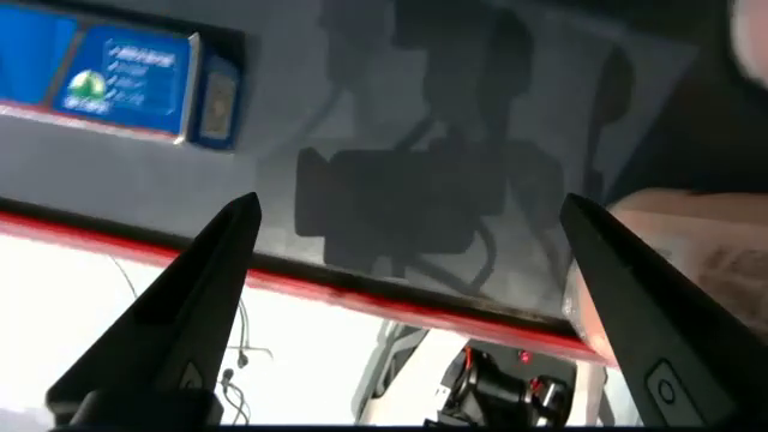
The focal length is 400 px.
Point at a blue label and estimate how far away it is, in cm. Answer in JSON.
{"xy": [124, 88], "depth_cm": 13.1}
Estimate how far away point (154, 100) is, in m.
0.131
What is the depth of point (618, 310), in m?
0.095
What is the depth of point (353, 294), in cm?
18.5
